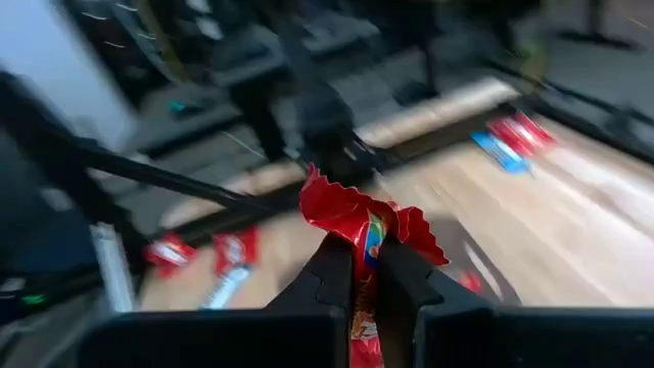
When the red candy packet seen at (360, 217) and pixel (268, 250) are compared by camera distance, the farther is pixel (268, 250).
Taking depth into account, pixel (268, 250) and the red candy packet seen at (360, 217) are 433 millimetres apart.
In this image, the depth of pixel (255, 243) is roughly 527 millimetres.
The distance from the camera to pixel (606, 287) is 322 millimetres.
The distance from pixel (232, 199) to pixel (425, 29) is 2376 millimetres.
